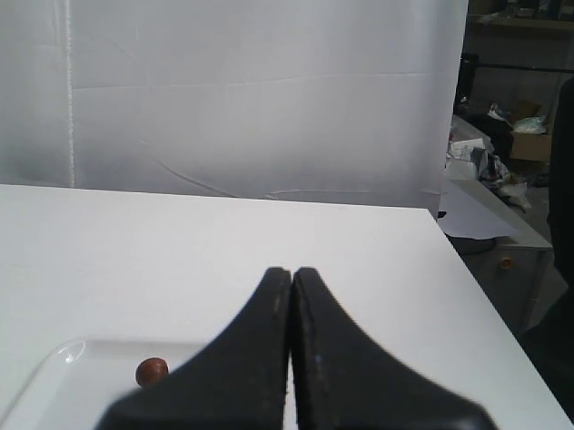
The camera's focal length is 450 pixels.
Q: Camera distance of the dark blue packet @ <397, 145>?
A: I don't see a dark blue packet.
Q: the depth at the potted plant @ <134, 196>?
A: This image doesn't seem to have a potted plant in it.
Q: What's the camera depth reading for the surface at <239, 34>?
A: 0.708 m
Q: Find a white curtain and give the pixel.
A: <251, 89>
